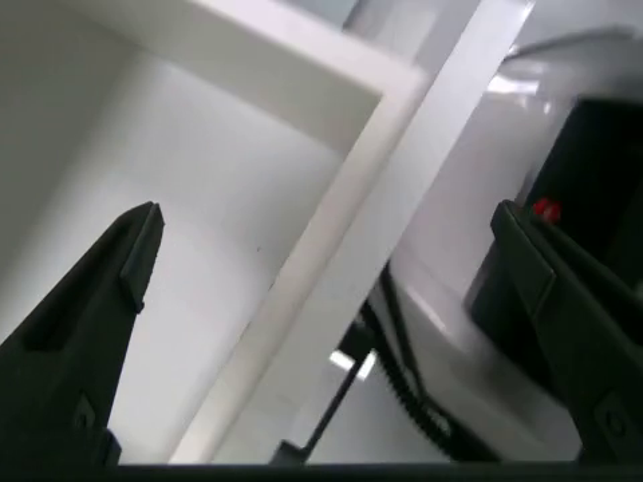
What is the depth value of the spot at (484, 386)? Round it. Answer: 0.46 metres.
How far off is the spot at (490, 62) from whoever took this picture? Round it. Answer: 0.18 metres.
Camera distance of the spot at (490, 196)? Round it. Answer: 0.47 metres.
